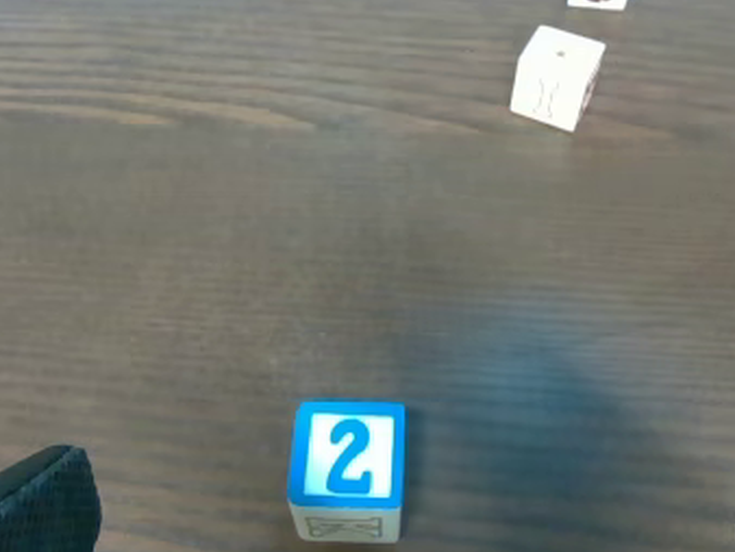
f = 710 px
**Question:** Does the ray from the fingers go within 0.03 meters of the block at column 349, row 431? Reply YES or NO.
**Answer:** NO

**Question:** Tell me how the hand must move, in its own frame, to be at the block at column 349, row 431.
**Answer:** left by 0.017 meters, down by 0.059 meters, forward by 0.077 meters

